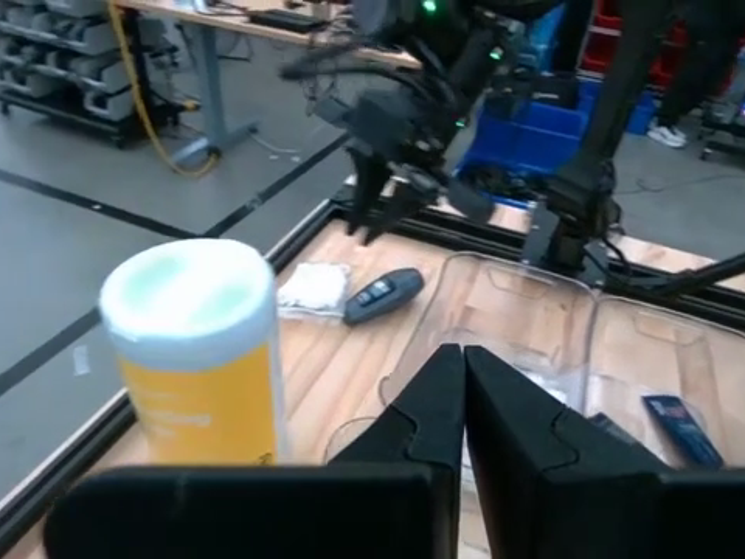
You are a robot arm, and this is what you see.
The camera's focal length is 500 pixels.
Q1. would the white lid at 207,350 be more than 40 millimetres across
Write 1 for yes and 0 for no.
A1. 1

